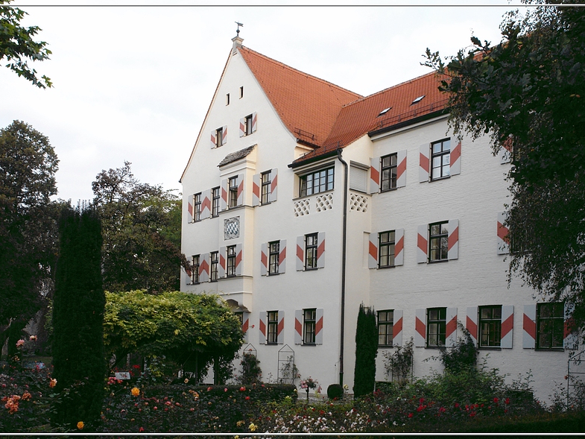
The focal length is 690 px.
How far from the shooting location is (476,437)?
7.96 m

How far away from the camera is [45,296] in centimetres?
1408

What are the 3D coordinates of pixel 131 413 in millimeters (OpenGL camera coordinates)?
(-2177, -2621, -9357)

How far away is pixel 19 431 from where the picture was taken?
769 cm

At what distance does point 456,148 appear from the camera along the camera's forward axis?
1880cm

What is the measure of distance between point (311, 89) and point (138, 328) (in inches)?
507

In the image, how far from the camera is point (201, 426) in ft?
34.3

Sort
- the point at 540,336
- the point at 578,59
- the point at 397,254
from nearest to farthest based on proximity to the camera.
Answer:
the point at 578,59 < the point at 540,336 < the point at 397,254

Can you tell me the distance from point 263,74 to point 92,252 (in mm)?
17347

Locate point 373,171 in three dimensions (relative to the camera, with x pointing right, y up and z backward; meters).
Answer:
(2.54, 1.49, -21.55)

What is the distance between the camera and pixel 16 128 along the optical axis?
28.5ft

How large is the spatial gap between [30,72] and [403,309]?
13.6m

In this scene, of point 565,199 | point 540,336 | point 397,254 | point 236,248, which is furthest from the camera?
point 236,248

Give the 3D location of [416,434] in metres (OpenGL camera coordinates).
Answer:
(1.35, -2.35, -7.52)

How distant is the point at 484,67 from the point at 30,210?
25.0ft

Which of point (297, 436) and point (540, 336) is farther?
point (540, 336)

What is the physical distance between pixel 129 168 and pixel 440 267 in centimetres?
969

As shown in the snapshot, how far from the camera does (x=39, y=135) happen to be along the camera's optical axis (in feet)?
30.1

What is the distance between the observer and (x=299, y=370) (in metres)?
21.9

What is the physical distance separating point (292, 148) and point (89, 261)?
47.7 ft

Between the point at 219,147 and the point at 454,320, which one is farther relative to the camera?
the point at 219,147

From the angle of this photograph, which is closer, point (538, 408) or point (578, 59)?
point (578, 59)

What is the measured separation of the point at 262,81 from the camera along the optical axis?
82.8 ft
